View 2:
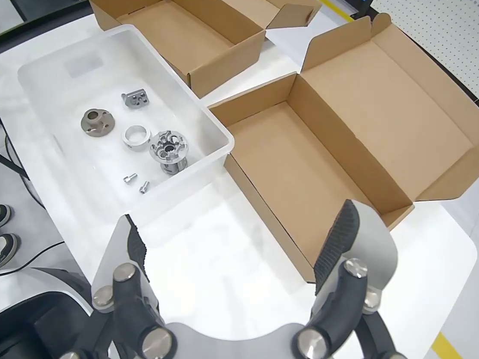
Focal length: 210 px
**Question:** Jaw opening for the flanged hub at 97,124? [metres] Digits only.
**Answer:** 0.056

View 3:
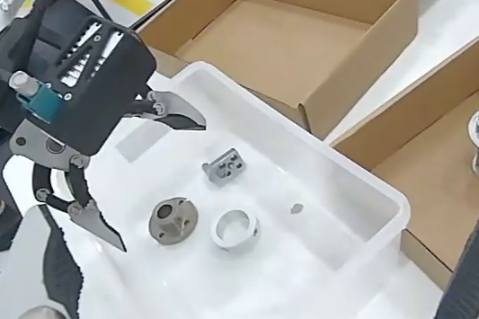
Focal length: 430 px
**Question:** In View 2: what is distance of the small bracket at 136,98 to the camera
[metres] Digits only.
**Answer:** 0.377

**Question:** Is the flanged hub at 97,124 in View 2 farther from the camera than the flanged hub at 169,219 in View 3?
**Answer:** No.

